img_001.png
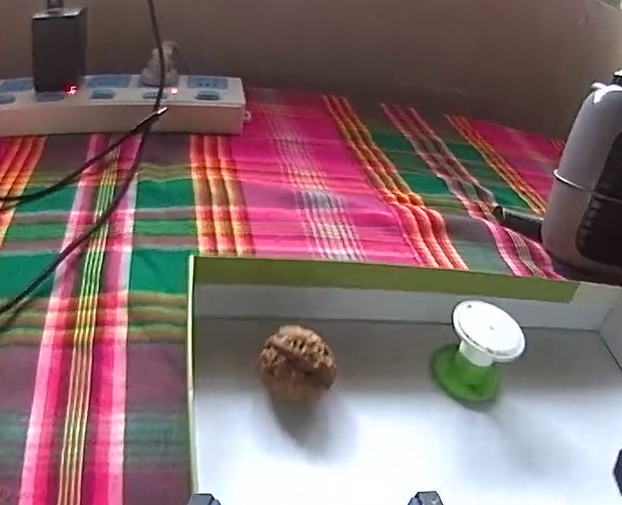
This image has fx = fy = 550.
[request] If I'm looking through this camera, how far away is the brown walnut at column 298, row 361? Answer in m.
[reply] 0.204
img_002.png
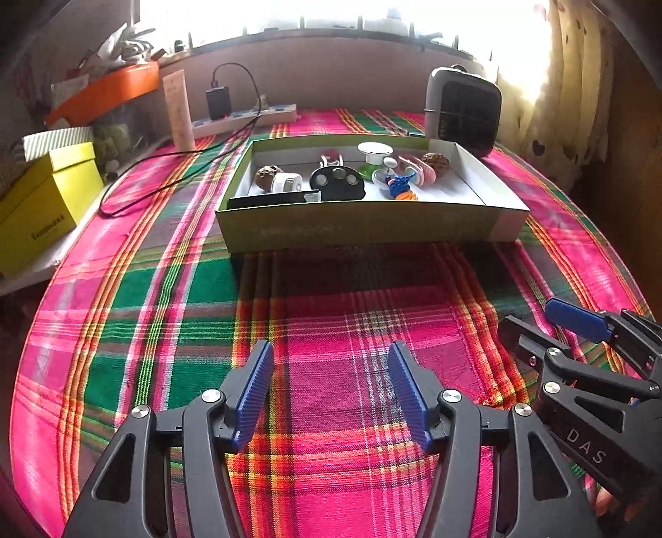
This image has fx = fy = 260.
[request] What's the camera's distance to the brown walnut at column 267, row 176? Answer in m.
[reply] 0.203
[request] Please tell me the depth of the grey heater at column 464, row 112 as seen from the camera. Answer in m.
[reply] 0.264
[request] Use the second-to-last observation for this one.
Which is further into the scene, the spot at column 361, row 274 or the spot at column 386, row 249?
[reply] spot at column 386, row 249
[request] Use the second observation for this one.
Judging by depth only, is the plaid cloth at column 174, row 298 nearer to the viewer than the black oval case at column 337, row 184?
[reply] Yes
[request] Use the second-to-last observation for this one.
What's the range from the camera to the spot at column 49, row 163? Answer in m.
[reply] 0.354
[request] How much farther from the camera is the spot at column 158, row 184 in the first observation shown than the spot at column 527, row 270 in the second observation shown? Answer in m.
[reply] 0.175
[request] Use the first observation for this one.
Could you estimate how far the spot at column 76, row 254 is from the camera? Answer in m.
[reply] 0.272
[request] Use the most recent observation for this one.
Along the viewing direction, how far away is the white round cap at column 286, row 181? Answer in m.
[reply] 0.186
